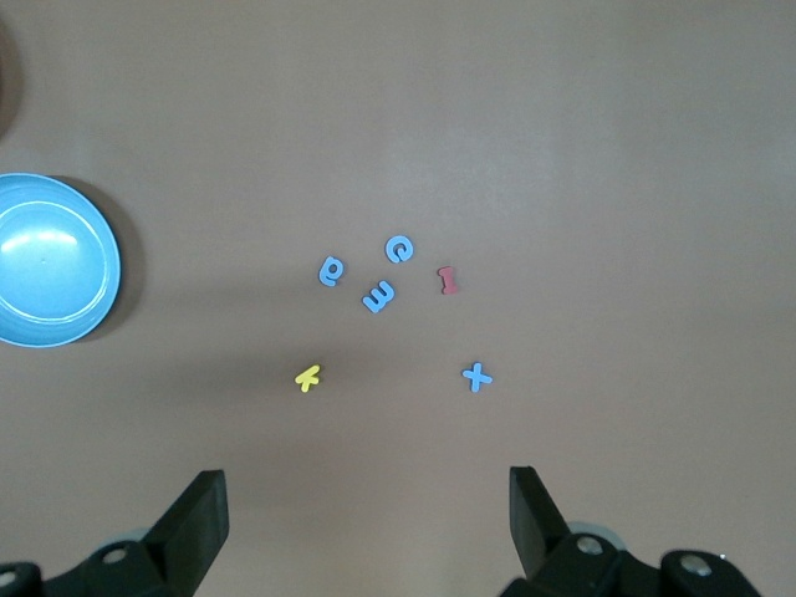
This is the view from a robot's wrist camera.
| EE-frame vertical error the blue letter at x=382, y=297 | 1.4 cm up |
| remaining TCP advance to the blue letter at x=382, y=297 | 41.9 cm |
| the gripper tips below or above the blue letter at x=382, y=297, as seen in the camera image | below |
